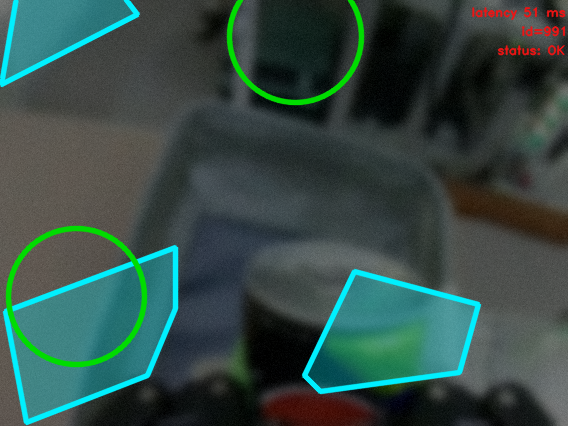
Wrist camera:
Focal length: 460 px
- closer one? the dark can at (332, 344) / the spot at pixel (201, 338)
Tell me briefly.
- The dark can at (332, 344), I think.
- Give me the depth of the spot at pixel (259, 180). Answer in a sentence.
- It's roughly 0.389 m from the lens.
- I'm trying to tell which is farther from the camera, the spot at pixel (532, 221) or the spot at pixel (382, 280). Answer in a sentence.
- That would be the spot at pixel (532, 221).
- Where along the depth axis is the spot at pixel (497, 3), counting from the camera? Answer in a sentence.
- The camera is 1.067 m from the spot at pixel (497, 3).
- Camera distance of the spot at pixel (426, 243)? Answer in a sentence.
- Its depth is about 0.354 m.
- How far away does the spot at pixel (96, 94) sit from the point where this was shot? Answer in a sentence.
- It's about 1.687 m away.
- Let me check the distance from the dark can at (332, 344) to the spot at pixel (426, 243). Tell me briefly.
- Best guess: 0.272 m.
